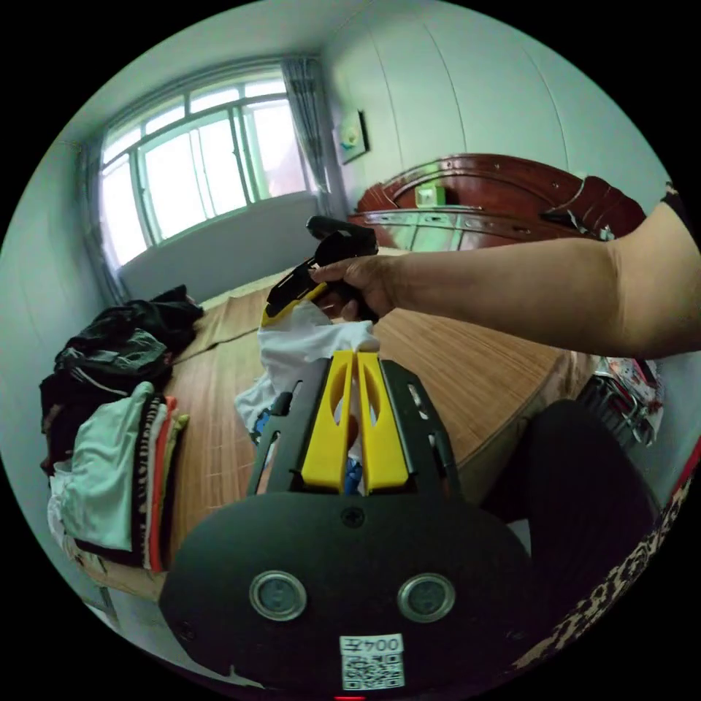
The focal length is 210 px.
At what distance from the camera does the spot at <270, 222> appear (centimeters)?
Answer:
201.6 centimeters.
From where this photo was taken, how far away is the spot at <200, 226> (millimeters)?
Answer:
Its depth is about 1673 millimeters.
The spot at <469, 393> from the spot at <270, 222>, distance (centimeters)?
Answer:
Approximately 261.1 centimeters.
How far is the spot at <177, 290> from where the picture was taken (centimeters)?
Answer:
It's roughly 100.2 centimeters from the lens.
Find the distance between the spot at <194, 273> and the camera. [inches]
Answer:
It's about 72.7 inches away.
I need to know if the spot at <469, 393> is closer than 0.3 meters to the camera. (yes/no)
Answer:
No.
